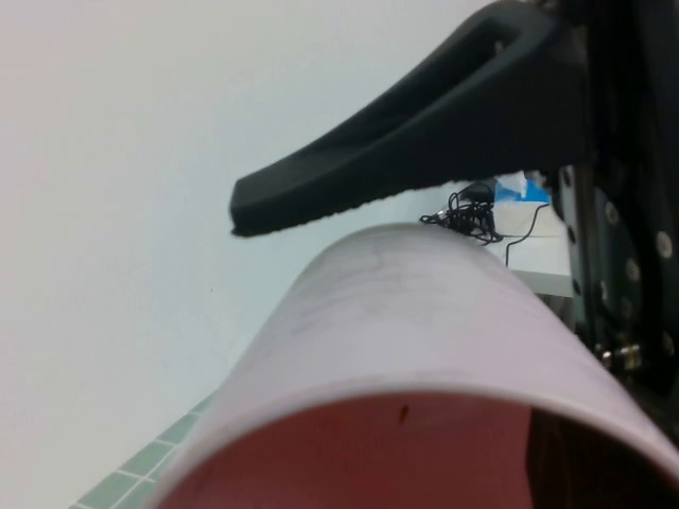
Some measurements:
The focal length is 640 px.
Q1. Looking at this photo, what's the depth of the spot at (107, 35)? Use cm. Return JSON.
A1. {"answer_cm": 44.5}

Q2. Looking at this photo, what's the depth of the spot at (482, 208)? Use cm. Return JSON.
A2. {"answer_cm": 96.2}

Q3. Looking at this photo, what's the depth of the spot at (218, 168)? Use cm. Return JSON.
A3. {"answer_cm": 55.8}

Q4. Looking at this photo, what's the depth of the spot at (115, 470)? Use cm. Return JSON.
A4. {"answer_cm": 53.7}

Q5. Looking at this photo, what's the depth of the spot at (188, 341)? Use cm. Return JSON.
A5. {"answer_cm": 58.0}

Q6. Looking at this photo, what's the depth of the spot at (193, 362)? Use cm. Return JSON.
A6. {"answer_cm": 59.4}

